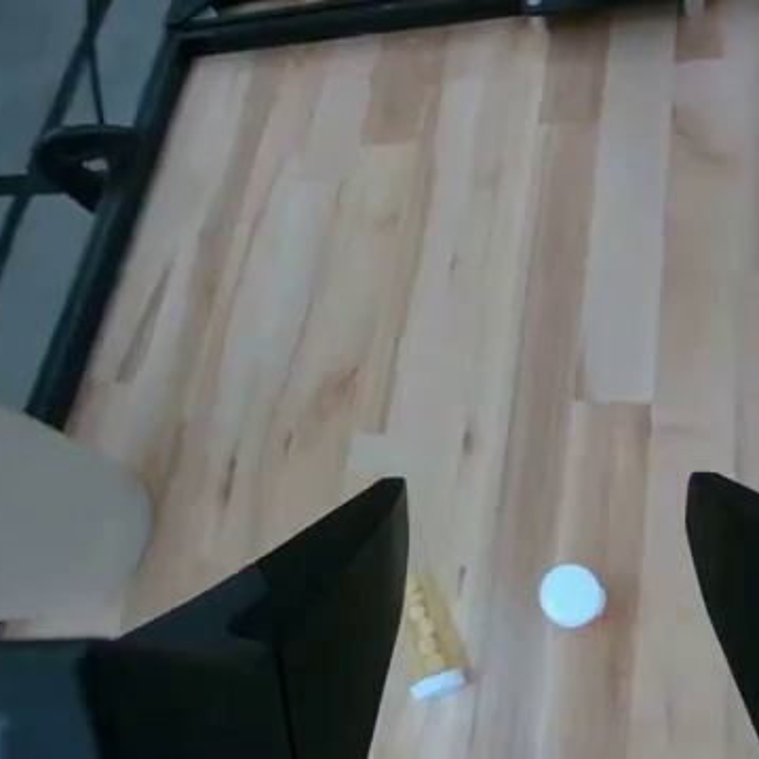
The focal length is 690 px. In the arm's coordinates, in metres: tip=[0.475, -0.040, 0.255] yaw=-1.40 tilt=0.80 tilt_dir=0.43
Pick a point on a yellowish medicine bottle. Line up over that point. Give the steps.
Yellowish medicine bottle: at (429, 629)
Going straight down, the gripper lands at: (635, 629)
Gap right in the image ≈ -0.108 m
Gap up in the image ≈ 0.002 m
Image right, in the arm's axes = (cos(yaw), sin(yaw)) = (cos(-1.40), sin(-1.40)) = (0.170, -0.985)
Image up, in the arm's axes = (-sin(yaw), cos(yaw)) = (0.985, 0.170)
Move = gap right × image right + gap up × image up = -0.108 × (0.170, -0.985) + 0.002 × (0.985, 0.170) = (-0.016, 0.107) m
New position = tip + move = (0.475, -0.040) + (-0.016, 0.107) = (0.459, 0.067) m
Distance to move = √((-0.016)² + 0.107²) = 0.108 m
Lined up already (within 0.02 m)? 0.108 ≥ 0.02, so no
